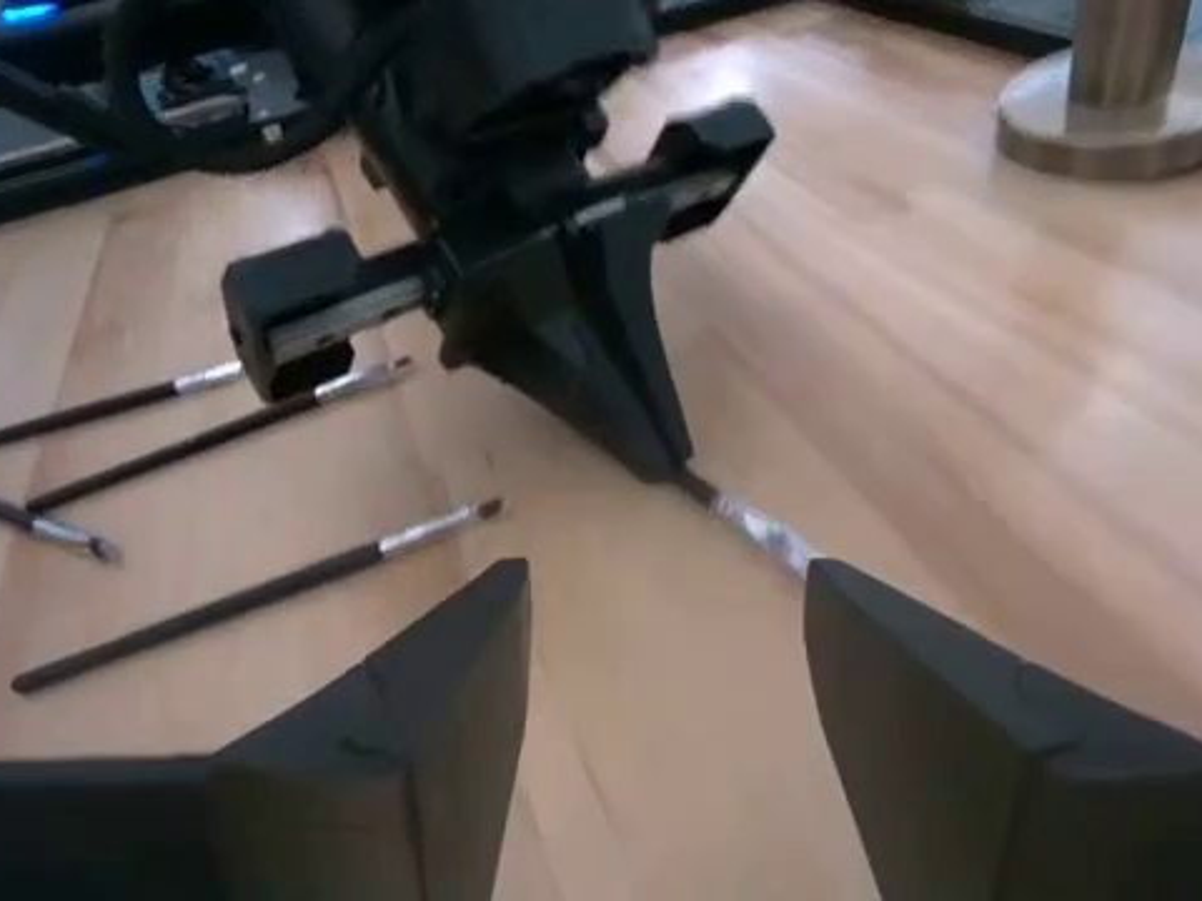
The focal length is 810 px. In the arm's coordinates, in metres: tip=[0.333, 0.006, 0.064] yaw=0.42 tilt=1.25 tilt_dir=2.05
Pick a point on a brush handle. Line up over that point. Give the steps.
Brush handle: at (359, 559)
Where the gripper would land: (721, 863)
Offset right in the image ~ -0.095 m
Offset up in the image ~ 0.091 m
Image right, in the arm's axes = (cos(yaw), sin(yaw)) = (cos(0.42), sin(0.42)) = (0.913, 0.408)
Image up, in the arm's axes = (-sin(yaw), cos(yaw)) = (-0.408, 0.913)
Move = offset right * image right + offset up * image up = -0.095 * (0.913, 0.408) + 0.091 * (-0.408, 0.913) = (-0.124, 0.044) m
Target = tip + move = (0.333, 0.006) + (-0.124, 0.044) = (0.209, 0.050) m
Length of the move = sqrt((-0.124)**2 + 0.044**2) = 0.132 m
Lined up before the move (within 0.02 m)? 0.132 >= 0.02, so no
